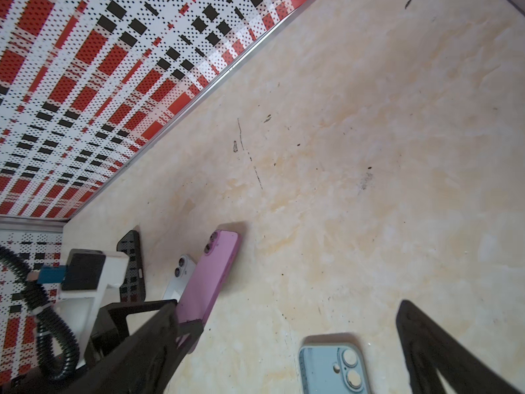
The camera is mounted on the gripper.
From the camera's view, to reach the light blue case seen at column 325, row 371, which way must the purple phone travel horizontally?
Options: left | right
right
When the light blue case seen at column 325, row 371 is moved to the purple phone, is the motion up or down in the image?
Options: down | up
up
